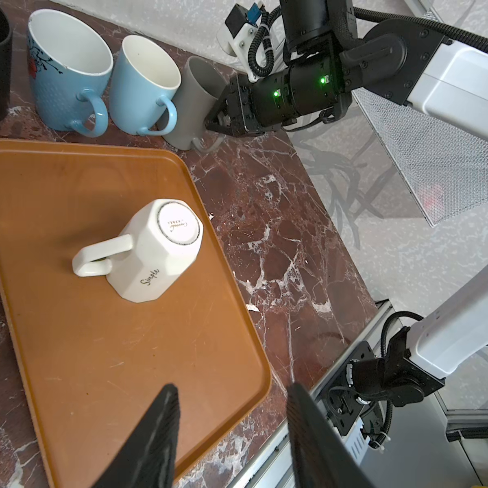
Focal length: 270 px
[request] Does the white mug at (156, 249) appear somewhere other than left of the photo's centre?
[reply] No.
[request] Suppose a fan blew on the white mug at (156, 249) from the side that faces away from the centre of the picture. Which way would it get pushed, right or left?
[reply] Right.
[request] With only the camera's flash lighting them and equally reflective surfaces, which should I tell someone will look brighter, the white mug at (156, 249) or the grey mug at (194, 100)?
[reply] The white mug.
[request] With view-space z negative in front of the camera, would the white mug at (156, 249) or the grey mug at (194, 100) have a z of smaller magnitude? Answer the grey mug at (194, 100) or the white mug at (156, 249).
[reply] The white mug.
